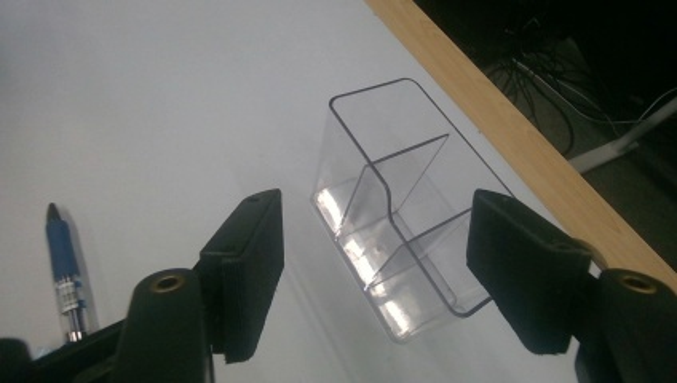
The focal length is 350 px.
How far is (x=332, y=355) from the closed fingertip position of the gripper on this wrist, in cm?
14.2

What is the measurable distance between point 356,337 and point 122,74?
0.292 metres

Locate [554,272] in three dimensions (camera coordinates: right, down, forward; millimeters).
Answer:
(45, 17, 71)

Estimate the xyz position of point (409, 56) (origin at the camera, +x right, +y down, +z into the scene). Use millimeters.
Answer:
(81, -154, 396)

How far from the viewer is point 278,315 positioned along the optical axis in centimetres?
22.2

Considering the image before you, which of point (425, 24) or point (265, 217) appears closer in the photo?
point (265, 217)

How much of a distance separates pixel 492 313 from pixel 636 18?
1.840 metres

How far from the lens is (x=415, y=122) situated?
208mm

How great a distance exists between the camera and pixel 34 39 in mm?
303

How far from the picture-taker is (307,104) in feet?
1.069

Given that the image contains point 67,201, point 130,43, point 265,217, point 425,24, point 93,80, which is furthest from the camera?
point 425,24

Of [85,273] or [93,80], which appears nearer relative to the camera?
[85,273]

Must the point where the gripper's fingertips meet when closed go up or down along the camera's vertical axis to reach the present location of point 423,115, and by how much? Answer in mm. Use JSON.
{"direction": "up", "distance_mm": 52}

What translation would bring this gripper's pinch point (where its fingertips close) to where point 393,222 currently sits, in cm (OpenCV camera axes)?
(1.9, 0.9, 6.2)

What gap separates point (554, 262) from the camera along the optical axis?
0.071 metres

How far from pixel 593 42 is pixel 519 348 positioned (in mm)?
1977

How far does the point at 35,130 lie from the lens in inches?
10.13

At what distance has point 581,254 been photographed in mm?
69

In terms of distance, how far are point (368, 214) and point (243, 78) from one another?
204 millimetres

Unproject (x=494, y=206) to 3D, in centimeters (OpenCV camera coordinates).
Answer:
(4.1, 0.4, 9.2)

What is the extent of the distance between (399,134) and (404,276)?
84mm

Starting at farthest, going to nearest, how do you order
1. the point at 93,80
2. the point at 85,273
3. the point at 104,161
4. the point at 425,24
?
the point at 425,24, the point at 93,80, the point at 104,161, the point at 85,273

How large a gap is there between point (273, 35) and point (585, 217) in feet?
1.216

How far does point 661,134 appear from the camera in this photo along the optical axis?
1659 millimetres

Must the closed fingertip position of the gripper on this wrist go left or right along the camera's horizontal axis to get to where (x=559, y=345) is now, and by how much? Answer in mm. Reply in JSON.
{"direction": "right", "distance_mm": 39}

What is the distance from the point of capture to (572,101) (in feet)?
5.451

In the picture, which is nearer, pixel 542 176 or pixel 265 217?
pixel 265 217
